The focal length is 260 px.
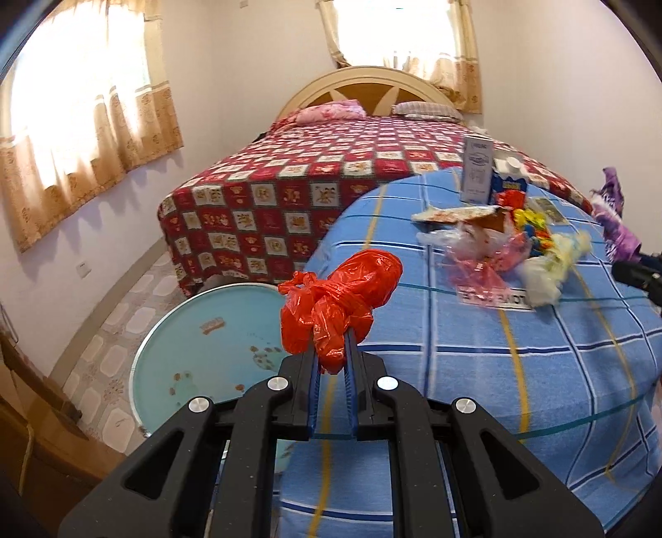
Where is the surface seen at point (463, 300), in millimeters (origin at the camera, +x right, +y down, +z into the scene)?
(132, 28, 231)

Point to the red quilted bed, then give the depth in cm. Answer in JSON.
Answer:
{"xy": [310, 186], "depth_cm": 71.6}

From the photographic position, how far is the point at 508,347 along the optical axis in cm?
17.6

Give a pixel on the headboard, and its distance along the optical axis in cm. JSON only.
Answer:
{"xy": [364, 89], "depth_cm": 199.9}

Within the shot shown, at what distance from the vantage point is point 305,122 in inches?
73.46

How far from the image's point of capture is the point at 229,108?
2271 mm

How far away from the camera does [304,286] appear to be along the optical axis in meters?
0.14

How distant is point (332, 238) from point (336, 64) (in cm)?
252.3

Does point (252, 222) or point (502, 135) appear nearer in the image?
point (252, 222)

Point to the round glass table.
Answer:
(207, 352)

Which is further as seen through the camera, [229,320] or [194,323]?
[229,320]

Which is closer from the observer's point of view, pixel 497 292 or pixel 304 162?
pixel 497 292

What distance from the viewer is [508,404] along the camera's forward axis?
0.14 metres

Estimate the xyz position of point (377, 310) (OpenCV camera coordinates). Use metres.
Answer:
(0.042, 0.035, 0.229)

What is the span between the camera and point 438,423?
0.06m

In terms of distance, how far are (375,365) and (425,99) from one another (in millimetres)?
2667

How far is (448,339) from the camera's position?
0.19m

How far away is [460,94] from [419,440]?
2817 mm

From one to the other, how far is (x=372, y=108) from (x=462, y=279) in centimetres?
246.9

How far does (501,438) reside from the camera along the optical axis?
45 mm

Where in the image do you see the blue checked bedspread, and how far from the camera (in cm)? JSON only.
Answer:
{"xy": [517, 373], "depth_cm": 15.3}
